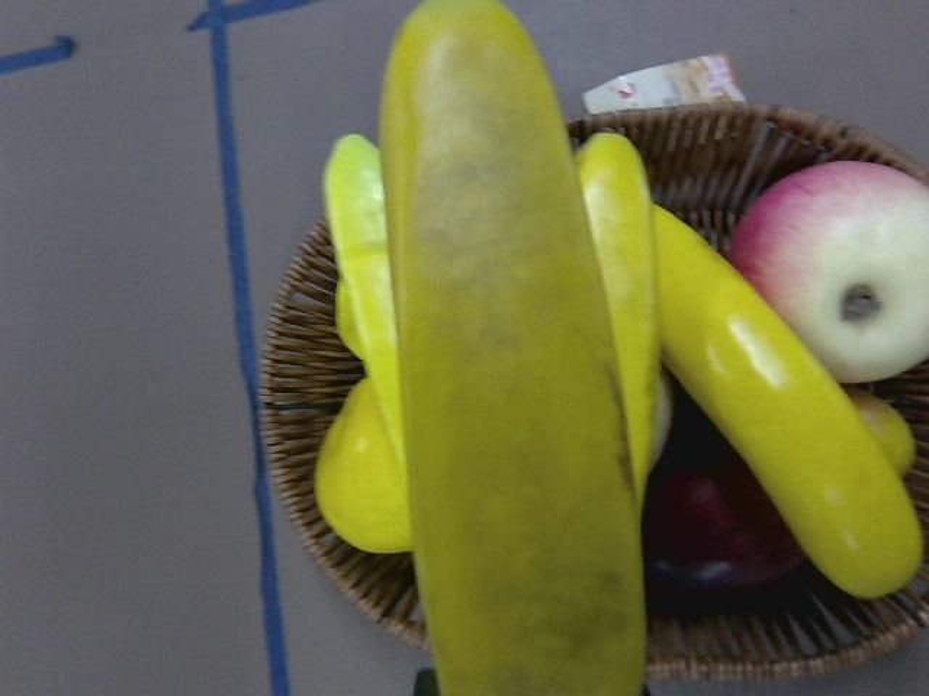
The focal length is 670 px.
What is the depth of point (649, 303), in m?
0.21
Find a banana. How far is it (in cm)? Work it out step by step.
Location: (524, 506)
Edge pixels: (399, 358), (612, 341)
Apparent span = √((612 - 399)² + (358 - 341)²) = 214 px
Real span ≈ 4.0 cm
Depth = focal length · real span / apparent span = 670 · 4.0 / 214 = 12.5 cm
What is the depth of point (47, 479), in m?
0.37
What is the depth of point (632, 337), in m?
0.21
